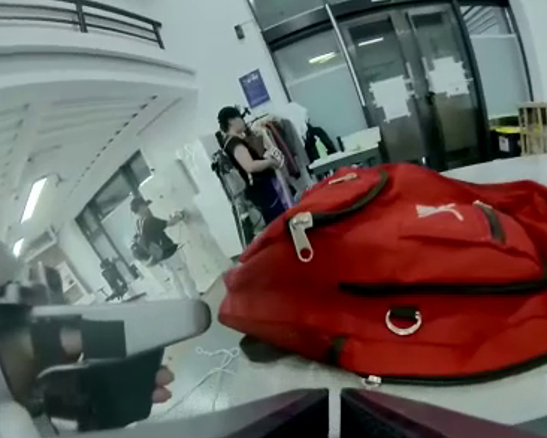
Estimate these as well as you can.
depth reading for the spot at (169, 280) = 3.18 metres
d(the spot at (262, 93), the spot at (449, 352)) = 3.28 metres
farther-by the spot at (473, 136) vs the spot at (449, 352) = 2.37 metres
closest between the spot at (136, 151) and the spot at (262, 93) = the spot at (262, 93)
